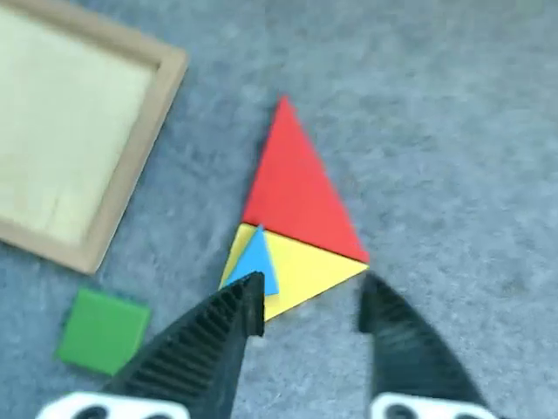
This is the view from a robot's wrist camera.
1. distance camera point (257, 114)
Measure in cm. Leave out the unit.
20.5
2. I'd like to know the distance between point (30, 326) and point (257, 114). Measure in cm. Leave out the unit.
15.3
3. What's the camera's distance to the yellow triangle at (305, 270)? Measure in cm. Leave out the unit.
19.3
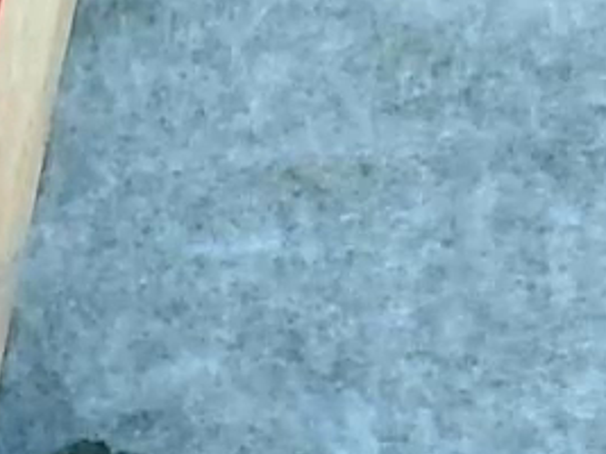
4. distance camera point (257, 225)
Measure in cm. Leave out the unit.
15.1
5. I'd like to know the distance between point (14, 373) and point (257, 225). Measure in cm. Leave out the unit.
4.1
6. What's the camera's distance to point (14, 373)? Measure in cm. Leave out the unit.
14.2
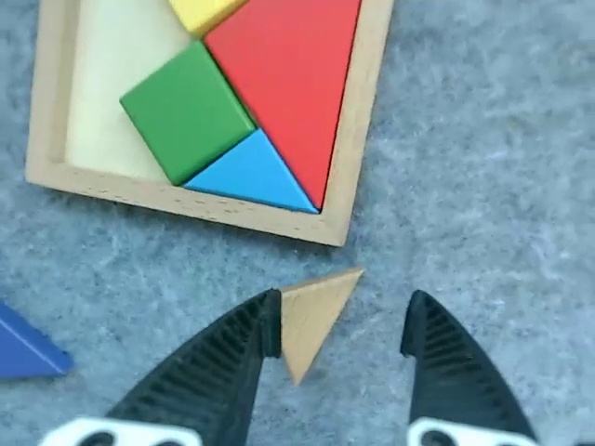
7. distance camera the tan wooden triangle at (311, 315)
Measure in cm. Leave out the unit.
14.2
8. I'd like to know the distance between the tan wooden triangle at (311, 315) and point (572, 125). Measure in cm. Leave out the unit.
10.2
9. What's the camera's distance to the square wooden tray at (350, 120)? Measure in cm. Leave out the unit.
13.4
